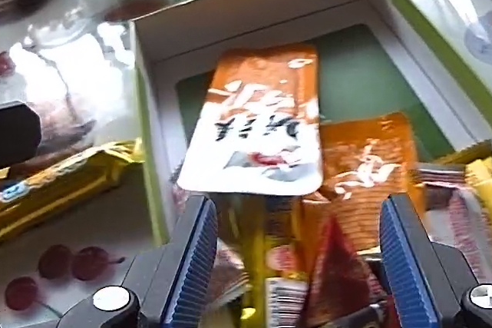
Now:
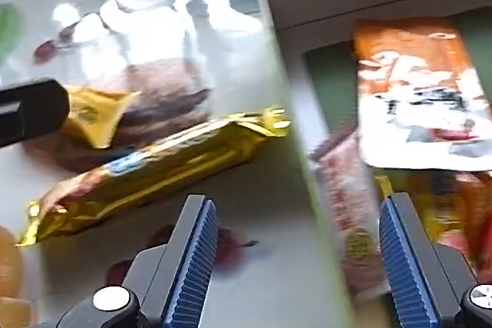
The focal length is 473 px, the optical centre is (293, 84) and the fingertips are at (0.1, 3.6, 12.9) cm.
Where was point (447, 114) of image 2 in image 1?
[270, 140]
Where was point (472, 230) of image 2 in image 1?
[310, 245]
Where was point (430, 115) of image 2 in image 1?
[253, 141]
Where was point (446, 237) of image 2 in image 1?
[271, 253]
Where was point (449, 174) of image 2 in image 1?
[272, 196]
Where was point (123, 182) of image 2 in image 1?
[13, 207]
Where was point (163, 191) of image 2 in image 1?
[48, 215]
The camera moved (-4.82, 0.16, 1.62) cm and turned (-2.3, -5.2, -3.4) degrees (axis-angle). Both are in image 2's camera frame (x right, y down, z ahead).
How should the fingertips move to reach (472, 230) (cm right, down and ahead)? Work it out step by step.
Same point in image 1: (310, 245)
Lens distortion: too large to triangulate
Estimated depth ≈ 15.8 cm
Right of the camera ≈ 6.5 cm
Down from the camera ≈ 5.4 cm
Offset = (right, down, depth) - fingertips = (6.5, 5.4, 15.8) - (0.1, 3.6, 12.9) = (6.4, 1.8, 2.9) cm
If I closed now, would that point be between the fingertips? no
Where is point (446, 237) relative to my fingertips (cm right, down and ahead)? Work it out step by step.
Same point in image 1: (271, 253)
Lens distortion: too large to triangulate
Estimated depth ≈ 15.2 cm
Right of the camera ≈ 5.3 cm
Down from the camera ≈ 5.3 cm
Offset = (right, down, depth) - fingertips = (5.3, 5.3, 15.2) - (0.1, 3.6, 12.9) = (5.2, 1.7, 2.3) cm
If I closed now, would that point be between the fingertips? no
